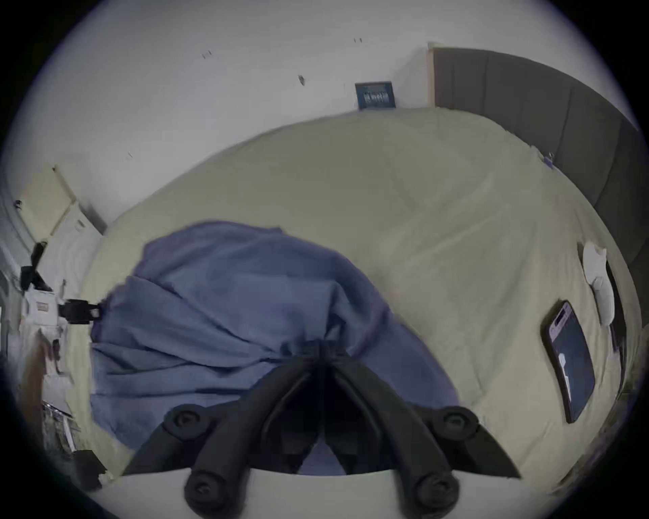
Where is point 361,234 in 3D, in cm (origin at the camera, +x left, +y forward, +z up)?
(-4.2, 21.1, 2.8)

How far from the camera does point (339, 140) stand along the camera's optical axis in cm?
39.9

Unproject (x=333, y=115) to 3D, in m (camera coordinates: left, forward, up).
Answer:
(-0.040, 0.687, 0.632)

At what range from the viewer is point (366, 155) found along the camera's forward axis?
321mm

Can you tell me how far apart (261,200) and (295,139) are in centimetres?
30.6

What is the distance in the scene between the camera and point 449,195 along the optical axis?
0.712ft

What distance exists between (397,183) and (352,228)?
10.9 centimetres

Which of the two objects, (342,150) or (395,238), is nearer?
(395,238)

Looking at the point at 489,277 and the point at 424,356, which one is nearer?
the point at 424,356

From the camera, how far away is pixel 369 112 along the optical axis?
0.590 metres

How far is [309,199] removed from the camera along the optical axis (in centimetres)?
27.0

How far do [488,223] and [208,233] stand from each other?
38.6cm

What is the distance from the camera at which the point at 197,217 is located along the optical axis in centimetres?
32.3

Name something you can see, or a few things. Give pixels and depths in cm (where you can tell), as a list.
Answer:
- shirt (228,299): 18.5 cm
- phone (570,362)

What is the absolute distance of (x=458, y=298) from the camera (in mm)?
147

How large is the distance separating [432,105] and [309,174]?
880mm

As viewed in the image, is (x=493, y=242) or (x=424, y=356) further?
(x=493, y=242)

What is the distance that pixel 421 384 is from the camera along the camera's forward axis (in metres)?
0.110
